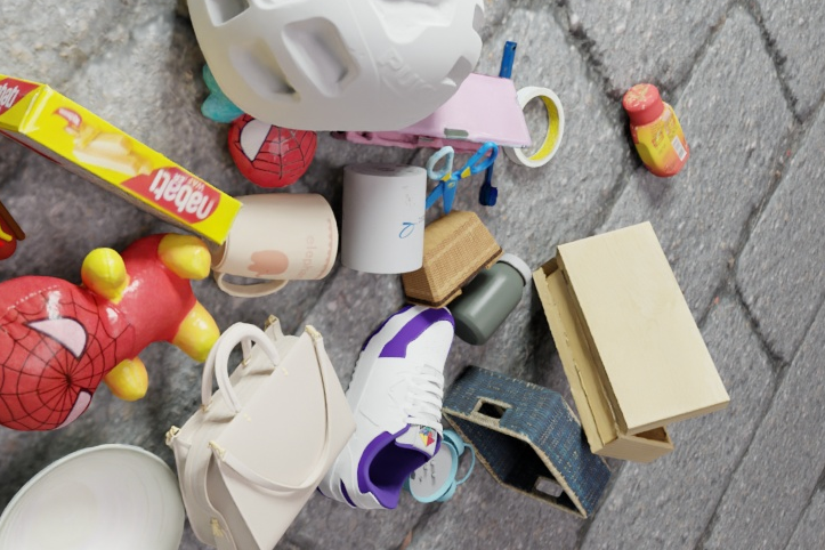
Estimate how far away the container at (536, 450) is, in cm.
125.7
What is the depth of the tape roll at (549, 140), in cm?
123.8
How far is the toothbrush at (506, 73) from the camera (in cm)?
119.9
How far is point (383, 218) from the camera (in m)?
1.03
